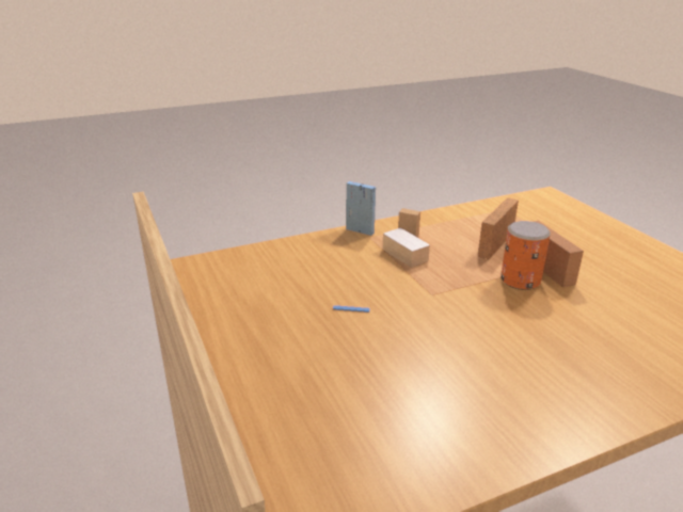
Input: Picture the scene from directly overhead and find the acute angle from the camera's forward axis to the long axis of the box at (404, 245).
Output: 34°
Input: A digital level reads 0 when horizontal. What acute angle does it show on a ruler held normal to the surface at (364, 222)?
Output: 0°
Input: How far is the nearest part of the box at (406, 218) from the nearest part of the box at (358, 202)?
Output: 5.7 cm
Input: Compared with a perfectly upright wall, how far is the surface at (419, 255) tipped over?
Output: 1°
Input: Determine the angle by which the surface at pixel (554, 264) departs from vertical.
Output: 0°
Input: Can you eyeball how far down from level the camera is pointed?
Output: 29°
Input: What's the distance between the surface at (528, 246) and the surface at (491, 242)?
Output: 13.2 cm
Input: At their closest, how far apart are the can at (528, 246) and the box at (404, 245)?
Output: 14.3 cm
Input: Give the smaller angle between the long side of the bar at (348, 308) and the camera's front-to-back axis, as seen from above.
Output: 83°
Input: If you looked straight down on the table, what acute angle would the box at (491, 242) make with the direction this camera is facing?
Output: 33°
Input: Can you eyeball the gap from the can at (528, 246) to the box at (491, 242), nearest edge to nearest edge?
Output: 5.4 cm
